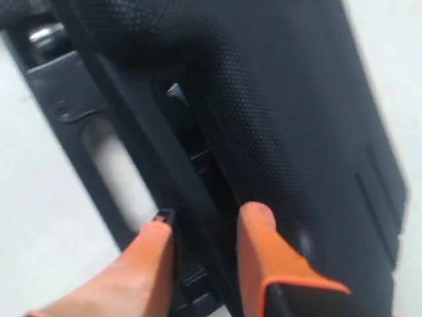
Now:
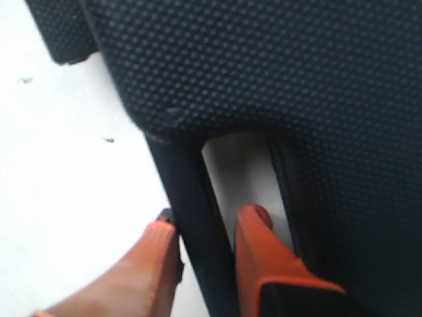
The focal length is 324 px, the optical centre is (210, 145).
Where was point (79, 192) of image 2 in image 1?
[51, 161]
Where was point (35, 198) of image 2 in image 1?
[23, 165]
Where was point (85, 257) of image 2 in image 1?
[49, 205]
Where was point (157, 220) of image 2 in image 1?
on the gripper
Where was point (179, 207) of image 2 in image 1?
moved
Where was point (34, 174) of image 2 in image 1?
[25, 149]
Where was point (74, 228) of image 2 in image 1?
[45, 184]
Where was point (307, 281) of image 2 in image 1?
on the gripper
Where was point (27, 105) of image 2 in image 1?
[28, 109]
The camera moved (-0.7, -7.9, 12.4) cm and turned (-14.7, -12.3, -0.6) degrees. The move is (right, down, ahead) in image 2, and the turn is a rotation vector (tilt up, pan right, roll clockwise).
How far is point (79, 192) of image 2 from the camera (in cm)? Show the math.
In image 1: (51, 161)
Lens distortion: small
Without the rotation = (51, 161) rotated by (14.7, 12.3, 0.6) degrees = (128, 77)
Parallax in y = 77 - 192 = -115 px
Pixels from centre = 77 - 145 = -68 px
Depth = (focal length * move down - pixels from centre * move ahead) / parallax = (324 * (-7.9) - (-68) * 12.4) / (-115) = (-2559.6 - (-843.2)) / (-115) = -1716.4 / (-115) = 14.9 cm
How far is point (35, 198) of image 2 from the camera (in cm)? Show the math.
In image 1: (23, 165)
Lens distortion: small
Without the rotation = (23, 165) rotated by (14.7, 12.3, 0.6) degrees = (105, 81)
Parallax in y = 81 - 198 = -117 px
Pixels from centre = 81 - 145 = -64 px
Depth = (focal length * move down - pixels from centre * move ahead) / parallax = (324 * (-7.9) - (-64) * 12.4) / (-117) = (-2559.6 - (-793.6)) / (-117) = -1766 / (-117) = 15.1 cm
